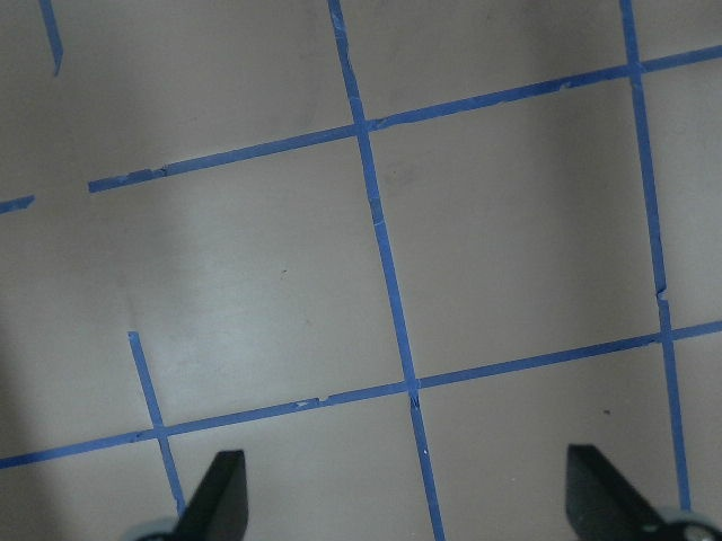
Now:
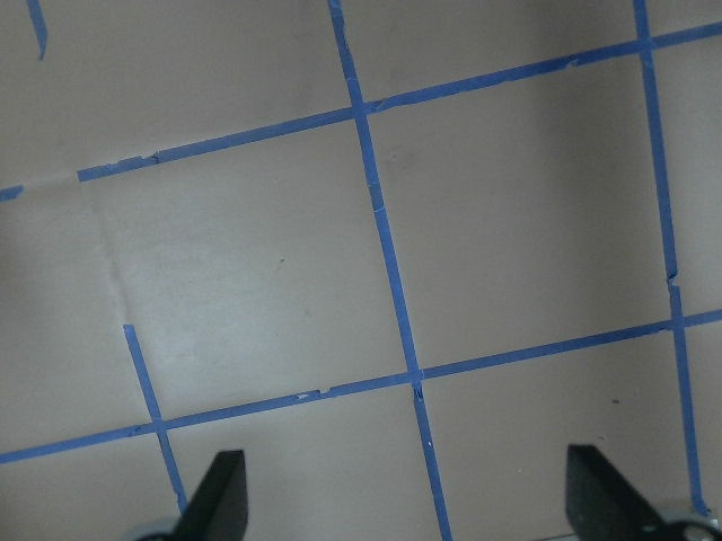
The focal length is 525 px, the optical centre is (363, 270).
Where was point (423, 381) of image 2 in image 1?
[420, 390]
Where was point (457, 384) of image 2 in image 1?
[453, 394]
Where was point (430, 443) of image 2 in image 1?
[426, 452]
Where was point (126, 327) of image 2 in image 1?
[131, 334]
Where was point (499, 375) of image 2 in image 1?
[494, 386]
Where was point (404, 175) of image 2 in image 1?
[403, 190]
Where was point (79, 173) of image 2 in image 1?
[90, 184]
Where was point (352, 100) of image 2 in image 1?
[354, 118]
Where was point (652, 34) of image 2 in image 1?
[642, 59]
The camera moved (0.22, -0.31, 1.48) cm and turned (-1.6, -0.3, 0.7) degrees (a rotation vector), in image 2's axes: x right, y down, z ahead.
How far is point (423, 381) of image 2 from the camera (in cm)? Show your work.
In image 1: (420, 390)
Lens distortion: small
Corrected for the turn = (420, 390) rotated by (1.6, 0.3, -0.7) degrees = (424, 374)
Parallax in y = 374 - 381 = -7 px, too small to triangulate
Depth ≈ 48.2 cm
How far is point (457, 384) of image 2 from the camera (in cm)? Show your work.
In image 1: (453, 394)
Lens distortion: small
Corrected for the turn = (453, 394) rotated by (1.6, 0.3, -0.7) degrees = (457, 378)
Parallax in y = 378 - 384 = -6 px, too small to triangulate
Depth ≈ 48.2 cm
